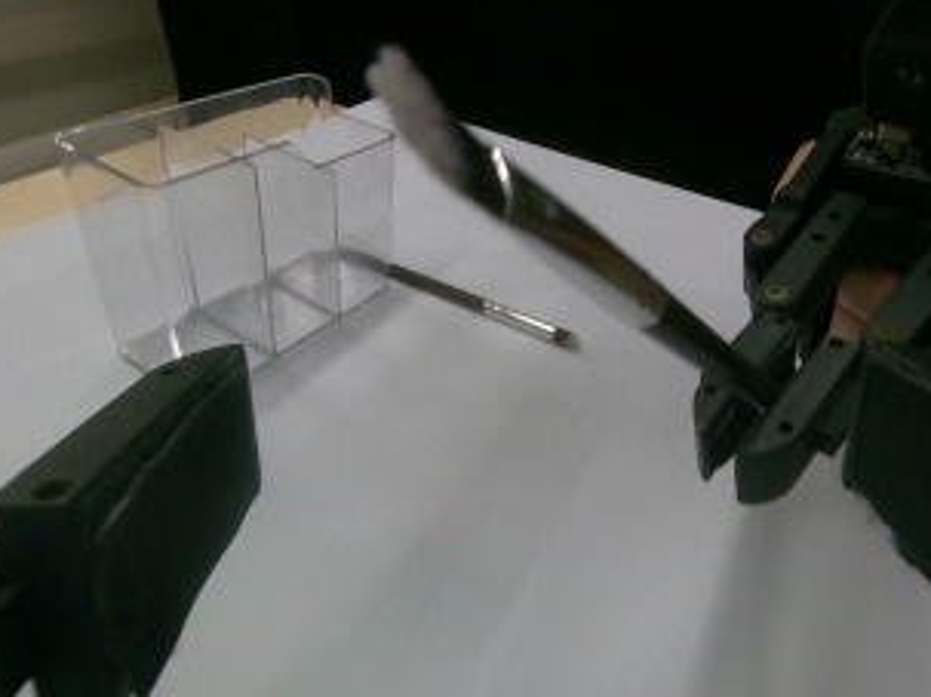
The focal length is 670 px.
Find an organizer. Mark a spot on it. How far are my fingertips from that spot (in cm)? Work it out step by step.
Where the fingertips would meet: pixel (543, 374), depth ≈ 11.4 cm
Organizer: pixel (235, 182), depth ≈ 24.3 cm
Forward = object depth - fingertip depth = 24.3 - 11.4 = 12.9 cm
Right of the fingertips ≈ -10.1 cm
Down from the fingertips ≈ -6.1 cm
Distance = √(forward² + right² + down²) = √(12.9² + (-10.1)² + (-6.1)²) = 17.5 cm
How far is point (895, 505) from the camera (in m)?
0.084
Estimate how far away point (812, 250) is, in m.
0.201
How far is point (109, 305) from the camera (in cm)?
27.8
